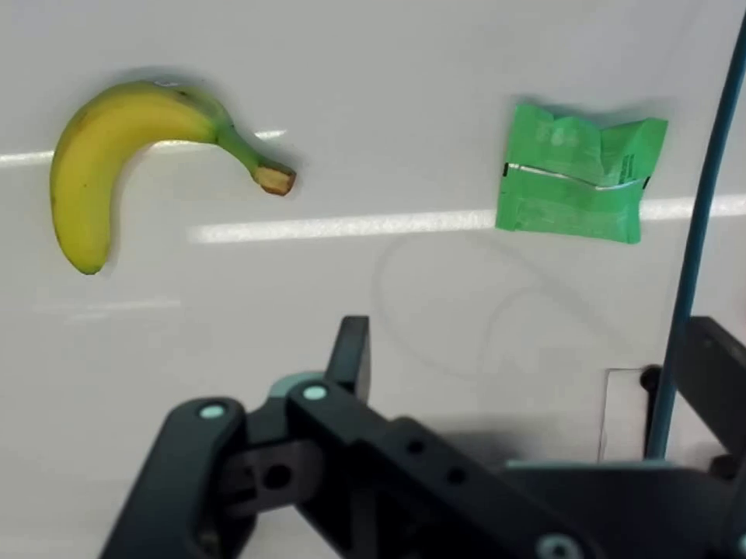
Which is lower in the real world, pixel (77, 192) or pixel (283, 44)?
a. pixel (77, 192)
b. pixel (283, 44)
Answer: b
